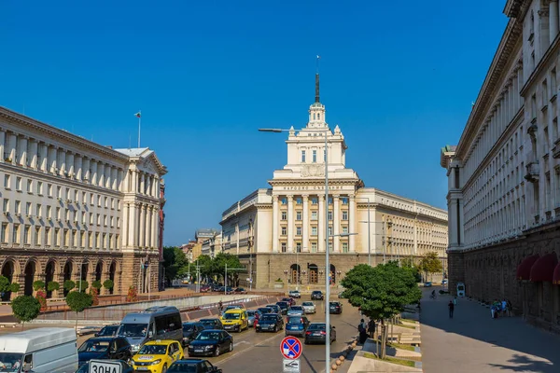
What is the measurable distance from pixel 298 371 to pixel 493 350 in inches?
712

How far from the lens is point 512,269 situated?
53.9 meters

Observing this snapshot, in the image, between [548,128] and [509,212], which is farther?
[509,212]

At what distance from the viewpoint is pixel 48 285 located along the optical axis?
256 feet

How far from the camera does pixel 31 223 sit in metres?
76.9

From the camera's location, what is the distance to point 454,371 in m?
27.8

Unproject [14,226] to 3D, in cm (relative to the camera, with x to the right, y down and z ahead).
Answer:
(-2940, 439, 7362)

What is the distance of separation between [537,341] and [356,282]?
1124cm

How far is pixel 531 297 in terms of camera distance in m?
44.8

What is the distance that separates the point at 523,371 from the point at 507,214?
32.7 m

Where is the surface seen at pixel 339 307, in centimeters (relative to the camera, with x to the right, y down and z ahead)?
(617, 1258, 6919)

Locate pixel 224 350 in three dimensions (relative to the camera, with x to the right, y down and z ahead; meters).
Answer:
(-2.93, 8.65, 35.12)

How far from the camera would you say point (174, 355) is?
95.0 feet

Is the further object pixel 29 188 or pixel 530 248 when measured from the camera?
pixel 29 188

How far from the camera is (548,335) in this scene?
127 feet

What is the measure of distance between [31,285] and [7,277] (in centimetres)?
609

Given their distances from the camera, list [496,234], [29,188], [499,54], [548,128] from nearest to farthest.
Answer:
[548,128] < [499,54] < [496,234] < [29,188]

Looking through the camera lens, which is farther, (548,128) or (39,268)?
(39,268)

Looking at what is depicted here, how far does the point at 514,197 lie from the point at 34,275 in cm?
5399

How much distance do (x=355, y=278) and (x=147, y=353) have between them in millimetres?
11335

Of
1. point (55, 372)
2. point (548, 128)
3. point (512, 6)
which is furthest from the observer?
point (512, 6)

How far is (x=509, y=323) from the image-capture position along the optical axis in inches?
1908

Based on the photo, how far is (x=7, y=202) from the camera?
72125mm
